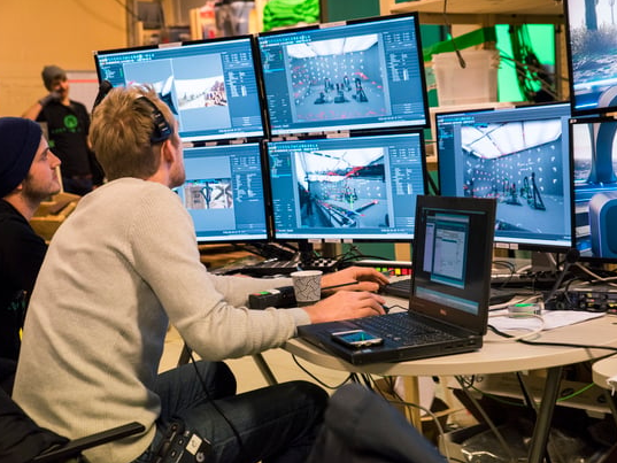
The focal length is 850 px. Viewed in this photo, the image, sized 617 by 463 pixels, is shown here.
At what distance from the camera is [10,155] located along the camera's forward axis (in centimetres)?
253

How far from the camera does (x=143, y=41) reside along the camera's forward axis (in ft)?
30.0

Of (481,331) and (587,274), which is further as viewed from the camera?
(587,274)

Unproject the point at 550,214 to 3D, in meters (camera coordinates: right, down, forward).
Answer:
(0.64, -0.05, 2.26)

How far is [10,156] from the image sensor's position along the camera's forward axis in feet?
8.30

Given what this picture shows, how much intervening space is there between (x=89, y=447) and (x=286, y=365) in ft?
8.49

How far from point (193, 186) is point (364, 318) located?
1.28m

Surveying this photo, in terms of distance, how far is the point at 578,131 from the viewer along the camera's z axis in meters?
2.15

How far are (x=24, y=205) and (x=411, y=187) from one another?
120cm

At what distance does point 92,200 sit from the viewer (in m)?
1.88

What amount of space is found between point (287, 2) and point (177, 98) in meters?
2.43

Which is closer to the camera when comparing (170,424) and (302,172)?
(170,424)

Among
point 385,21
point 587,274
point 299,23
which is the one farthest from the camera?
point 299,23

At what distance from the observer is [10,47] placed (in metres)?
8.97

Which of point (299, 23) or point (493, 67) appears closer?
point (493, 67)

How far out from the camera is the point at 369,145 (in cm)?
274

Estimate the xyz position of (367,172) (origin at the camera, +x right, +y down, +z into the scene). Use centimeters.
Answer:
(19, -19, 276)

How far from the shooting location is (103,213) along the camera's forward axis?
1.82 m

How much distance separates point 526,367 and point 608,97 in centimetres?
90

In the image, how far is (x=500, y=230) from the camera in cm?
242

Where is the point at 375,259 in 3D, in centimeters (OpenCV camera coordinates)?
(23, 10, 297)

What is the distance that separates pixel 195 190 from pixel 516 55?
1396mm

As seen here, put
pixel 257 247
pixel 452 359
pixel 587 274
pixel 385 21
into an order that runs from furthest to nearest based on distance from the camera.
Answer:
pixel 257 247
pixel 385 21
pixel 587 274
pixel 452 359
